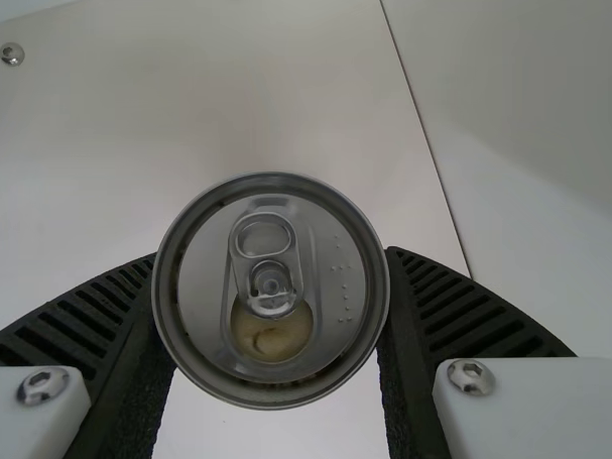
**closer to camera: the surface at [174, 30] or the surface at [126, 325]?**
The surface at [126, 325]

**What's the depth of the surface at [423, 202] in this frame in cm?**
23.5 cm

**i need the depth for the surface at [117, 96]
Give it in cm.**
22.3 cm

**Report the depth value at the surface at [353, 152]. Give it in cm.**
23.2 cm

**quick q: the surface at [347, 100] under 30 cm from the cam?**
Yes

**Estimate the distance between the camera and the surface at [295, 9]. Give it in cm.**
22.9 cm

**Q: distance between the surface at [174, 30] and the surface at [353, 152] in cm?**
12.3 cm

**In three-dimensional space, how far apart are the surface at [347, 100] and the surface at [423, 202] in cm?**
7.5 cm

